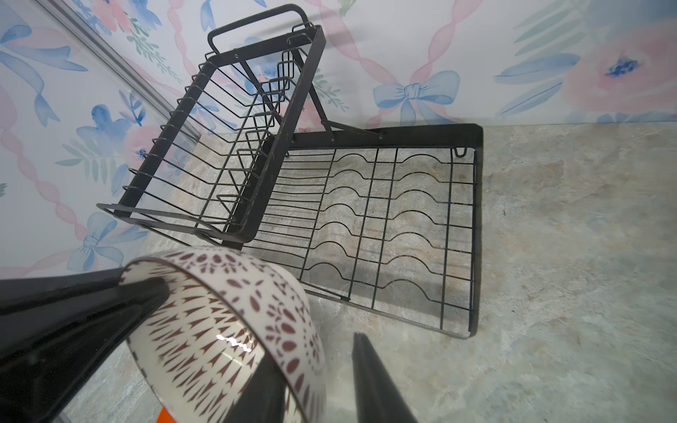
Between the bowl near (219, 330) and the spot at (549, 182), the distance is 47.1 cm.
The distance from the camera to the bowl near (219, 330) is 15.3 cm.
When the spot at (150, 66) and the spot at (275, 361) are compared by distance to the camera, the closer is the spot at (275, 361).
The spot at (105, 77) and the spot at (275, 361) sit about 81.3 cm from each other.
In the real scene, the spot at (407, 402) and the spot at (278, 158) are separated by 33.0 cm, point to point.
The spot at (278, 158) lies at roughly 25.5 cm from the camera.
